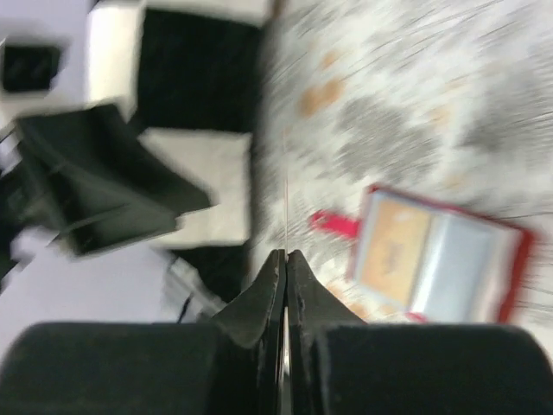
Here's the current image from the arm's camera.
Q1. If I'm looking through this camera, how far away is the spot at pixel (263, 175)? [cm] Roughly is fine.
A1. Approximately 52 cm

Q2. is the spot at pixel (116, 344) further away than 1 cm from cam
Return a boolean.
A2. True

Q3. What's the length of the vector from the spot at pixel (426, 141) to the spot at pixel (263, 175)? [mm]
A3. Approximately 247 mm

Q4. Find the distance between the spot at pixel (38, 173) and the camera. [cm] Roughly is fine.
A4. Approximately 25 cm

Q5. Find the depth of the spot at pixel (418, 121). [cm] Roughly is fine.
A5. Approximately 33 cm

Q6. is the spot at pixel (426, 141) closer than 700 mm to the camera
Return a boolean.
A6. True

